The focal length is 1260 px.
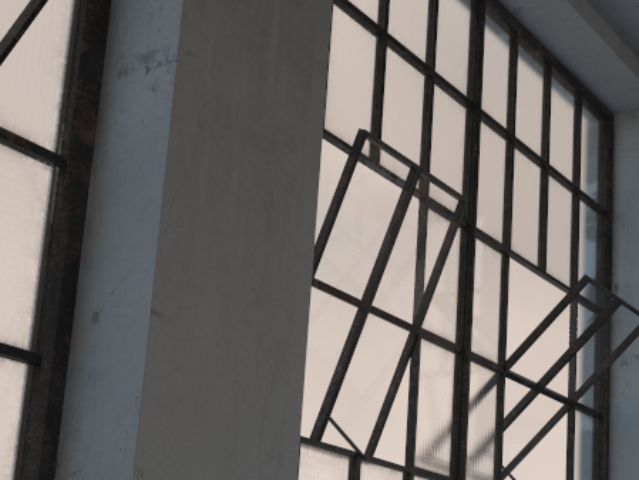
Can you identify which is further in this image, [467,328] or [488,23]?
[488,23]

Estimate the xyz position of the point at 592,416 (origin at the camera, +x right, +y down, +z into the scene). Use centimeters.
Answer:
(113, 73, 516)

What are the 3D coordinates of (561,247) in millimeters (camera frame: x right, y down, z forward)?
(977, 30, 5087)

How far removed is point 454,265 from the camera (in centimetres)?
432

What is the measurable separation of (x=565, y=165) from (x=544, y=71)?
0.39 meters

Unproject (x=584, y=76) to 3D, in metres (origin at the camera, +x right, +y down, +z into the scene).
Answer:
(1.11, -0.68, 5.31)

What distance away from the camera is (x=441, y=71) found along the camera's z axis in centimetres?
441

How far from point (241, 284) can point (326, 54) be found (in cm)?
74

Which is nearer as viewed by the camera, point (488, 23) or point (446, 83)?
point (446, 83)

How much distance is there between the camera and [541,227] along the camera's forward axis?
495 centimetres

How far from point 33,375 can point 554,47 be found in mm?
3041

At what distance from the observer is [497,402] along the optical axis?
447 cm

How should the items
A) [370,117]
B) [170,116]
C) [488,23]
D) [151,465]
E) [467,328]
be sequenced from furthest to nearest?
1. [488,23]
2. [467,328]
3. [370,117]
4. [170,116]
5. [151,465]

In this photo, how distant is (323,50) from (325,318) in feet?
2.64

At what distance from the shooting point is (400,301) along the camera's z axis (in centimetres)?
395

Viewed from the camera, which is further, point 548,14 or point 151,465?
point 548,14

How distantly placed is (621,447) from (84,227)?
304 cm

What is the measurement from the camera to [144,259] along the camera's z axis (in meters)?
2.70

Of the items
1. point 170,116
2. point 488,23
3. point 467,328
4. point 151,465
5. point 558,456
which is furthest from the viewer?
point 558,456

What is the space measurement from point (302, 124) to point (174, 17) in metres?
0.48

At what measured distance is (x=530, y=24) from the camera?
4932mm

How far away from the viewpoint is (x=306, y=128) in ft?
10.5

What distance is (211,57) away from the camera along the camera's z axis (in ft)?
9.61
